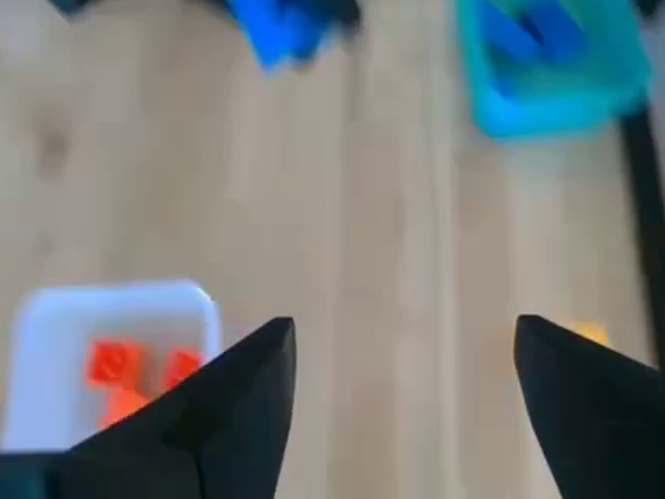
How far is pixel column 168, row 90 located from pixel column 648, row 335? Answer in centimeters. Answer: roughly 44.9 cm
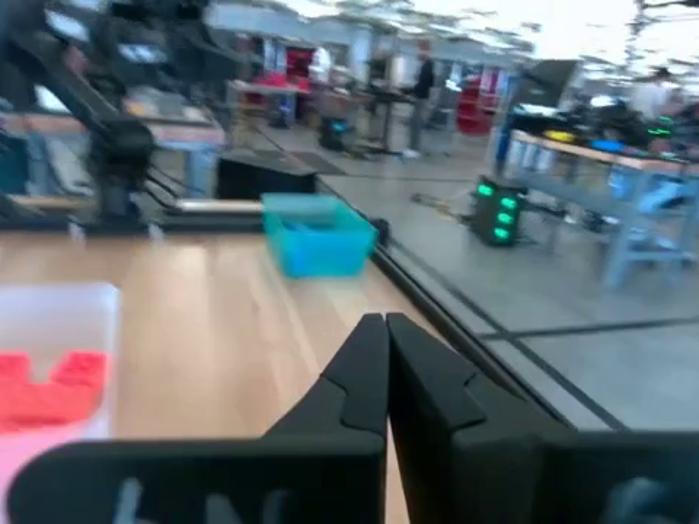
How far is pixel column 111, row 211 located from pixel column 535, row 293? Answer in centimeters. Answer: roughly 253.2 cm
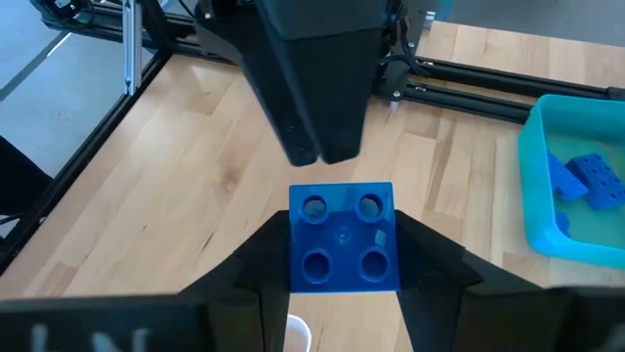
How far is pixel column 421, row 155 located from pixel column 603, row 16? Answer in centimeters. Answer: roughly 166.1 cm
